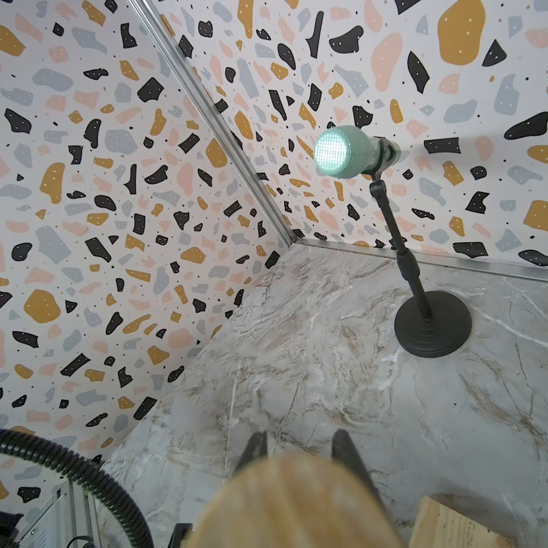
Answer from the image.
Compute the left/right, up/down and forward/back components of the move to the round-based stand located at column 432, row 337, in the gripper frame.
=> 19.7 cm right, then 20.2 cm down, then 31.3 cm forward
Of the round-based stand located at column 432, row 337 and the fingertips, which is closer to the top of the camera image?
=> the round-based stand located at column 432, row 337
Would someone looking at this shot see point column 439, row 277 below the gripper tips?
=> no
